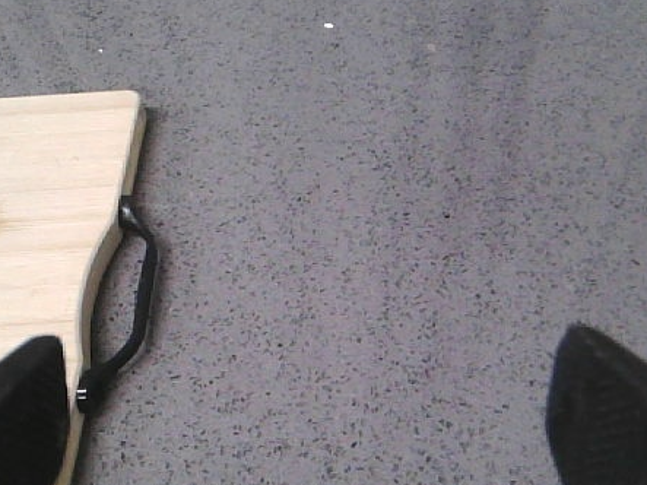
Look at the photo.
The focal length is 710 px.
[request] does the black handle at (97, 377) fall within 0.1 m of gripper tips
Options: No | Yes
[reply] No
